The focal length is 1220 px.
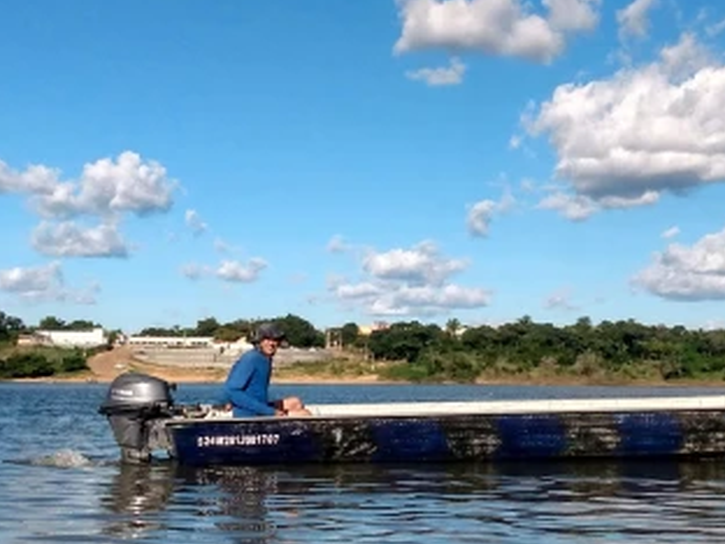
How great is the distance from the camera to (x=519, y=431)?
1675 centimetres

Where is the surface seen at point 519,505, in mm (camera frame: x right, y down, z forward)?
(1768, 2630, 13583)

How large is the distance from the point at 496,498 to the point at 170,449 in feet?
15.8

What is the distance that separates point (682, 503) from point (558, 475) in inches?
129

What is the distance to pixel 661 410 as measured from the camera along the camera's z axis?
1697 centimetres

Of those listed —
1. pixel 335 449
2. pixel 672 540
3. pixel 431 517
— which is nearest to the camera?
pixel 672 540

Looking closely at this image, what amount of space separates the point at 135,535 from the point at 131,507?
233 centimetres

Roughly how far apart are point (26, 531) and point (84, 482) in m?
5.23

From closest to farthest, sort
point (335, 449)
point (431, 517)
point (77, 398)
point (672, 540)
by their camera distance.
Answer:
point (672, 540) → point (431, 517) → point (335, 449) → point (77, 398)

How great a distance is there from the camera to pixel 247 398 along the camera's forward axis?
16.8 metres

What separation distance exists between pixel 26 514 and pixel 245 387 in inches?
167

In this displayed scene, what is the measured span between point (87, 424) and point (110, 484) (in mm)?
21189

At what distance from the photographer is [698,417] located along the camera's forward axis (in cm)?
1701

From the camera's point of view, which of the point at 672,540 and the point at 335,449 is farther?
the point at 335,449

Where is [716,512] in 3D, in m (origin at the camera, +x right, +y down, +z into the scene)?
(3.77, 2.56, 12.70)

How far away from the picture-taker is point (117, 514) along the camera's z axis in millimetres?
13090

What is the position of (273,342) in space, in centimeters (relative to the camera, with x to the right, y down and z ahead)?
(-117, 95, 1627)

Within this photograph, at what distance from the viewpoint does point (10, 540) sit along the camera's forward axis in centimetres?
1120

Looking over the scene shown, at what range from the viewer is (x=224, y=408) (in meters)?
16.9

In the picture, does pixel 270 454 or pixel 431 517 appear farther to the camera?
pixel 270 454

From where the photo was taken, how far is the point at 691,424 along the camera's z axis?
1700 cm

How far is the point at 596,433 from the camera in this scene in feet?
55.3

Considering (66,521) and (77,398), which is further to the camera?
(77,398)
